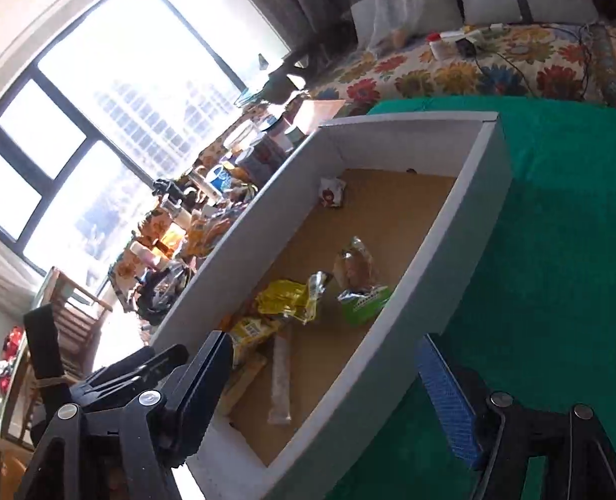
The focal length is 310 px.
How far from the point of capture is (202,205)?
108.6 centimetres

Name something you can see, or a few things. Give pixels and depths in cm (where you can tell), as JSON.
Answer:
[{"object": "green cloth", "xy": [601, 234]}, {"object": "floral-covered sofa", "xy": [501, 69], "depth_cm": 60.4}]

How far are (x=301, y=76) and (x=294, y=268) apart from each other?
4.279 feet

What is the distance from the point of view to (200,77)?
8.566 ft

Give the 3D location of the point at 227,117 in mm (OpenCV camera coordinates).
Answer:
(-842, -1359, 2915)

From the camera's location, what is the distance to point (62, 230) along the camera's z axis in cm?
218.9

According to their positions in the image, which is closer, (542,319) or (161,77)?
(542,319)

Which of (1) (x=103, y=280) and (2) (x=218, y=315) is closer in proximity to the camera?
(2) (x=218, y=315)

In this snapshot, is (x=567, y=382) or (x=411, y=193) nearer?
(x=567, y=382)

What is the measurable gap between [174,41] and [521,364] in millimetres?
3336

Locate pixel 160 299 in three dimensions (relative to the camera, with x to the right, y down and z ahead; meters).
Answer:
(-0.385, 0.125, 0.735)

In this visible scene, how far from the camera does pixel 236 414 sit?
37.4 cm

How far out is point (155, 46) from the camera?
220.9cm

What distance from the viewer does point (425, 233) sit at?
0.37 m

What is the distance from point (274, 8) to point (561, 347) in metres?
1.88

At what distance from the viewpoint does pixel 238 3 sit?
54.64 inches

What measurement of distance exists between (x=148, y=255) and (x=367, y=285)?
2.608 feet

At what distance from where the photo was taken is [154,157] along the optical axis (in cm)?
259.9
